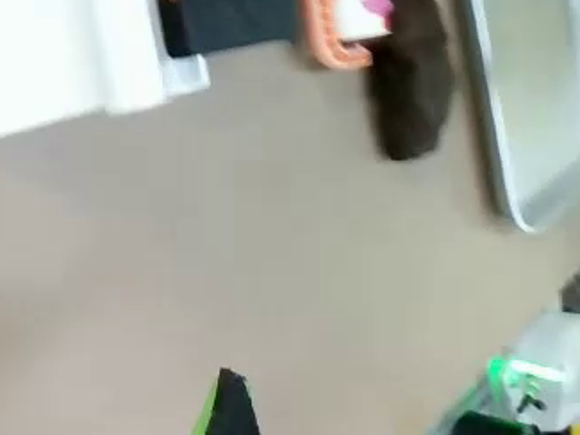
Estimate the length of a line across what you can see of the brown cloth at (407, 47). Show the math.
Real span ~ 5.5 cm
Edges: (372, 47), (445, 47)
Span in pixels = 445 - 372 = 73 px
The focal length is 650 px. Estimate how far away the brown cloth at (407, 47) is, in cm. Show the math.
Depth = focal length * real span / span in pixels = 650 * 5.5 / 73 = 49.0 cm
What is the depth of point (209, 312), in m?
0.373
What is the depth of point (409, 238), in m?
0.522
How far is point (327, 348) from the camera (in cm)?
44.7
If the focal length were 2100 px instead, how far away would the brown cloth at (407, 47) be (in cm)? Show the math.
Depth = focal length * real span / span in pixels = 2100 * 5.5 / 73 = 158.2 cm
